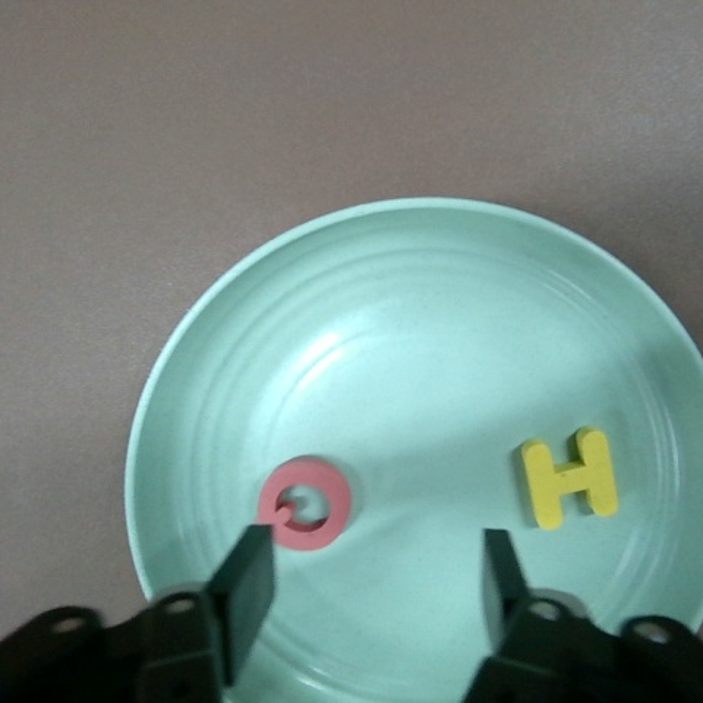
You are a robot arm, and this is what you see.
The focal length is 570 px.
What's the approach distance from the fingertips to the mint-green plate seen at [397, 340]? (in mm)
About 44 millimeters.
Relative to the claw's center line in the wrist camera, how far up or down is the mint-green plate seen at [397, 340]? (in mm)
Up 65 millimeters.
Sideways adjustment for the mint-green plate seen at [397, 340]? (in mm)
Right 5 millimeters.
